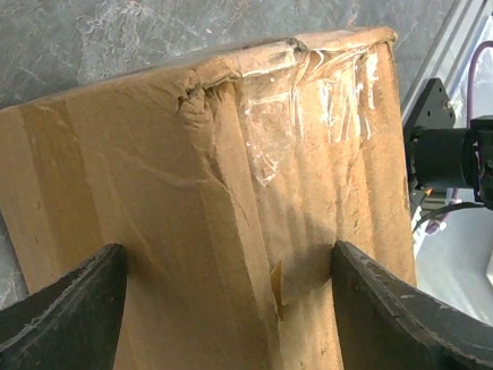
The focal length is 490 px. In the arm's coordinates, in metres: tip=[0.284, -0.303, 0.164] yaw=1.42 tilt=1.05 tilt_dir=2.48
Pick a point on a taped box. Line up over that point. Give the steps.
Taped box: pixel (215, 160)
Going straight down, the gripper lands at: (225, 251)
Error right in the image ≈ -0.027 m
Error up in the image ≈ 0.026 m
Image right, in the arm's axes = (cos(yaw), sin(yaw)) = (cos(1.42), sin(1.42)) = (0.150, 0.989)
Image up, in the arm's axes = (-sin(yaw), cos(yaw)) = (-0.989, 0.150)
Move = error right × image right + error up × image up = -0.027 × (0.150, 0.989) + 0.026 × (-0.989, 0.150) = (-0.030, -0.023) m
Target = tip + move = (0.284, -0.303) + (-0.030, -0.023) = (0.254, -0.326) m
Length of the move = √((-0.030)² + (-0.023)²) = 0.038 m
Lined up before moving (within 0.02 m)? 0.038 ≥ 0.02, so no
